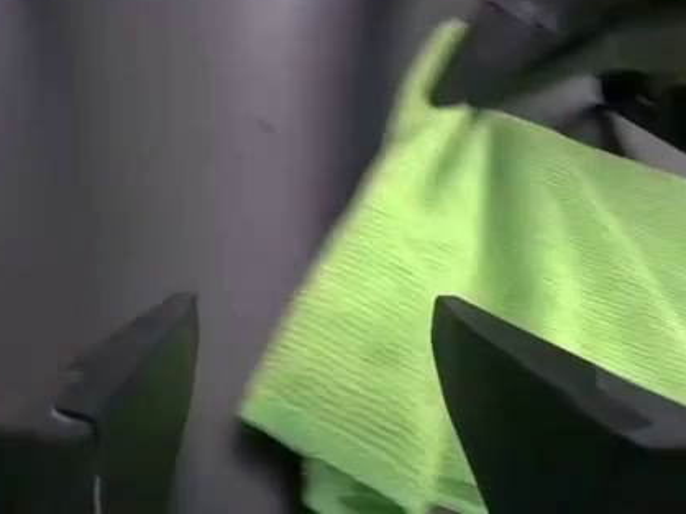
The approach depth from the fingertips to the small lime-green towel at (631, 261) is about 3.1 in.
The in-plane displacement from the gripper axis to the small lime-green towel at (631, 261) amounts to 4.7 in right and 1.0 in down.
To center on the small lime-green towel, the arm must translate right.
